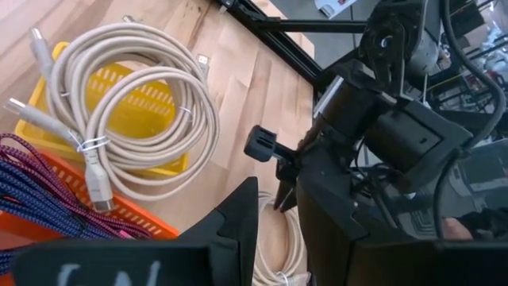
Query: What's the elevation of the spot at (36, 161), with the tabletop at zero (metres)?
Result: Roughly 0.069 metres.
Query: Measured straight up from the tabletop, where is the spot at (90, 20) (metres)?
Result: Roughly 0.000 metres.
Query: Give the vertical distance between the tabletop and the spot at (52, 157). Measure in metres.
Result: Roughly 0.060 metres.
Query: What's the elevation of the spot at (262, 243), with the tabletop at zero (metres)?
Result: Roughly 0.000 metres.
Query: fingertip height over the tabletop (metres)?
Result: Roughly 0.249 metres.
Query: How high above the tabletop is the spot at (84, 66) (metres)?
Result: Roughly 0.108 metres.
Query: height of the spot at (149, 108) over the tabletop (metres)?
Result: Roughly 0.022 metres.
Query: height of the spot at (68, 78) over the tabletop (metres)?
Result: Roughly 0.098 metres.
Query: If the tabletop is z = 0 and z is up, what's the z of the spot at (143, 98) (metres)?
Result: Roughly 0.033 metres.
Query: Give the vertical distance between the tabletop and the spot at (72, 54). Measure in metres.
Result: Roughly 0.103 metres.
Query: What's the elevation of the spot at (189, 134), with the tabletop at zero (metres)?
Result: Roughly 0.084 metres.
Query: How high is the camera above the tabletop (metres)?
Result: Roughly 0.324 metres.
